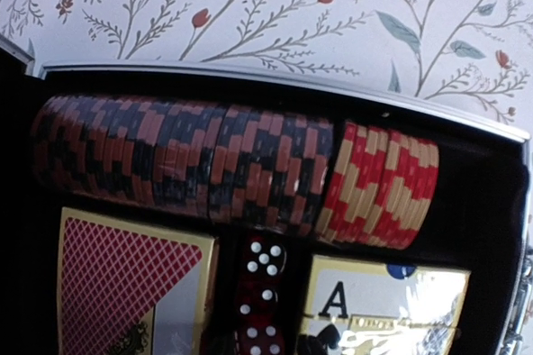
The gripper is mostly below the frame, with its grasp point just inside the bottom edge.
Distance the end effector must still advance to draw level with the red die at x=258, y=341?
~0.006 m.
How far left/right must the TCP travel to sit in line with the red die at x=258, y=341?
0.003 m left.
